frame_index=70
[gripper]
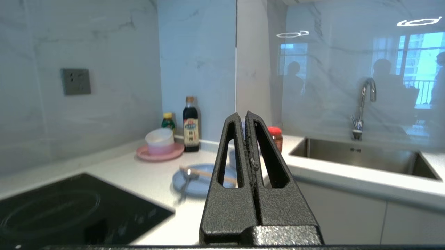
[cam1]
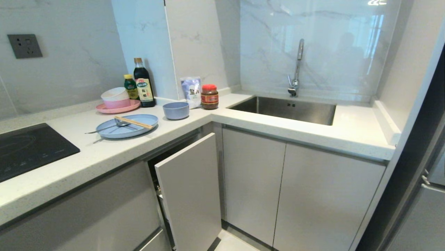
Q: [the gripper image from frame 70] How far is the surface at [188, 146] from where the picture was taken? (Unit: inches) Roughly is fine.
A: 40 inches
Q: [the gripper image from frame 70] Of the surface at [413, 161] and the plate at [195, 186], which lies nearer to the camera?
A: the plate at [195, 186]
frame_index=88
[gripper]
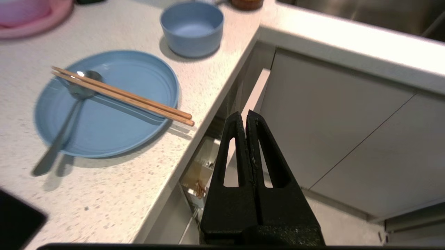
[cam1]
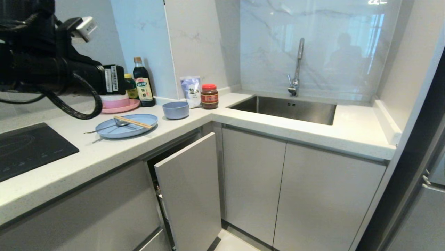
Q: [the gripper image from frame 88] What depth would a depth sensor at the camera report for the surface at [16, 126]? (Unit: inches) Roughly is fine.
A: 14 inches
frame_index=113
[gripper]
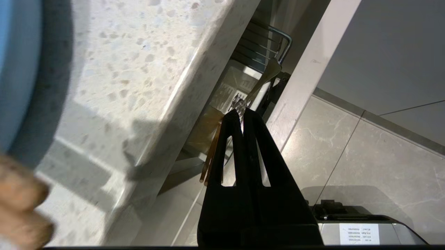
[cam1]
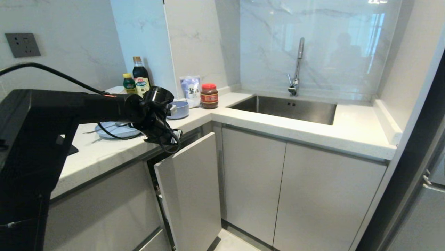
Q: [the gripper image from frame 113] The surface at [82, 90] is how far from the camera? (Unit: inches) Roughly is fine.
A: 5 inches
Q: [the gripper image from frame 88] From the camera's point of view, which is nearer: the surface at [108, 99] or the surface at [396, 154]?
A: the surface at [108, 99]
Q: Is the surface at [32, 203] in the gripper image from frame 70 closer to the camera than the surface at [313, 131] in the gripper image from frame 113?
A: yes
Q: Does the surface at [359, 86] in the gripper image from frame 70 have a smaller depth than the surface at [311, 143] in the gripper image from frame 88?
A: no
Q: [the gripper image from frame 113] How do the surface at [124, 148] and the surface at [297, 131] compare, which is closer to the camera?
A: the surface at [124, 148]
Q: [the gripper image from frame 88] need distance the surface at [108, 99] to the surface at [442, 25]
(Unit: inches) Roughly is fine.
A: 34 inches
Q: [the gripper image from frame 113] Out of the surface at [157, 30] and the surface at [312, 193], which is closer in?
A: the surface at [157, 30]
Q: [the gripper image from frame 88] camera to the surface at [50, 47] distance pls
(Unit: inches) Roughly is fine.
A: 18 inches
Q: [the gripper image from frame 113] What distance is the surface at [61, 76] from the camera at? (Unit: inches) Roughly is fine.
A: 5 inches
